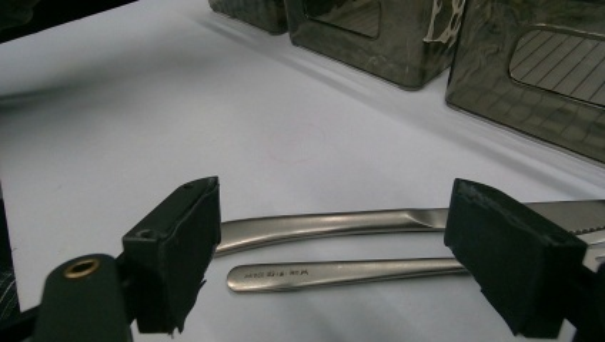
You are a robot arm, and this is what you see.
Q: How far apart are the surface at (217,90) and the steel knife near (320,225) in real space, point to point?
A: 16.9 cm or so.
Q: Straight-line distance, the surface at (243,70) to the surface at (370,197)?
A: Looks like 18.4 cm.
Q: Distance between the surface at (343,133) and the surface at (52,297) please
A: It comes to 17.2 cm.
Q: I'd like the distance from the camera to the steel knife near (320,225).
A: That's 15.5 cm.
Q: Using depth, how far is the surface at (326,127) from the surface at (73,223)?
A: My estimate is 16.7 cm.
